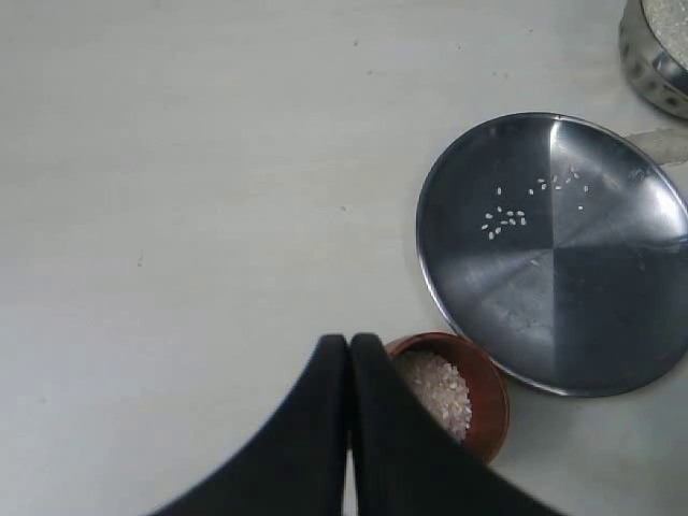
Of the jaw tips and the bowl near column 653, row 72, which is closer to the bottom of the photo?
the jaw tips

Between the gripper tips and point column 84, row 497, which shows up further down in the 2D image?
point column 84, row 497

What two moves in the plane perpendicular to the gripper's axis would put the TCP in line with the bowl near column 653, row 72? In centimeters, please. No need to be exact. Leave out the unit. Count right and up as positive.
+22, +5

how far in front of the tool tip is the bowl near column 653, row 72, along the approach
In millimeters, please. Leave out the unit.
302

